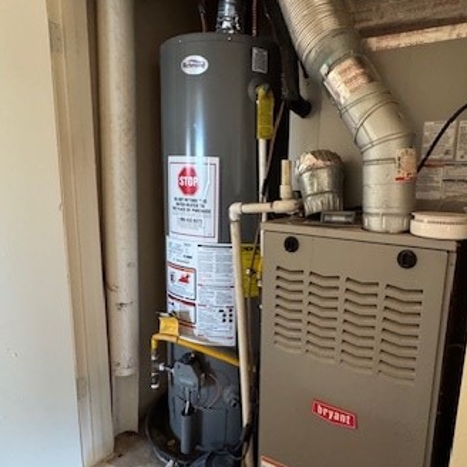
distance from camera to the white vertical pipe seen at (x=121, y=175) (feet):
5.8
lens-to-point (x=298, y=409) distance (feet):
4.4
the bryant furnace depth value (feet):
4.1
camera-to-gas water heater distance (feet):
5.3
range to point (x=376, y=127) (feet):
4.0
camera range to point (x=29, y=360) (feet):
4.9
